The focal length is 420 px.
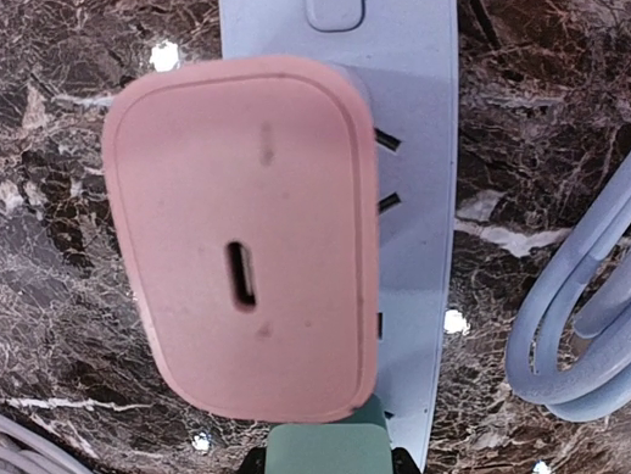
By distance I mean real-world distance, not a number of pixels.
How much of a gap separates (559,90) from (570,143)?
1.4 centimetres

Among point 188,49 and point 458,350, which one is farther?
point 458,350

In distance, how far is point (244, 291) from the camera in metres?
0.044

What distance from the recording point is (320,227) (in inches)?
1.51

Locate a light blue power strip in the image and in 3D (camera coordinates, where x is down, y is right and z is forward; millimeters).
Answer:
(419, 206), at (-6, 20, 79)

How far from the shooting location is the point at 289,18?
6.8cm

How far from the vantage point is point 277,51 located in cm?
7.1

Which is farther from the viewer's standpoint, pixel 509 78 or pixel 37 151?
pixel 37 151

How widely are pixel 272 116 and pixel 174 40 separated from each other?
0.272 ft

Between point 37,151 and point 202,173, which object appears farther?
point 37,151

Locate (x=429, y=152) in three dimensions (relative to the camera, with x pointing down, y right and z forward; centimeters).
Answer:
(-1.6, 2.1, 7.5)

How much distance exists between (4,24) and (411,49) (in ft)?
0.420

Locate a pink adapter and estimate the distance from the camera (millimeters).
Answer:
[244, 237], 40 millimeters

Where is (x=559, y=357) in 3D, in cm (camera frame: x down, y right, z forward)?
(4.0, 8.3, 12.1)

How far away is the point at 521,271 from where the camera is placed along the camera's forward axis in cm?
11.1

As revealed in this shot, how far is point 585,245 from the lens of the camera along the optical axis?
0.097 meters

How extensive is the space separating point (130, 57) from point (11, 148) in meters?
0.059

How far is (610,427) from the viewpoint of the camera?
132 mm

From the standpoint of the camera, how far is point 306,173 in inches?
1.44
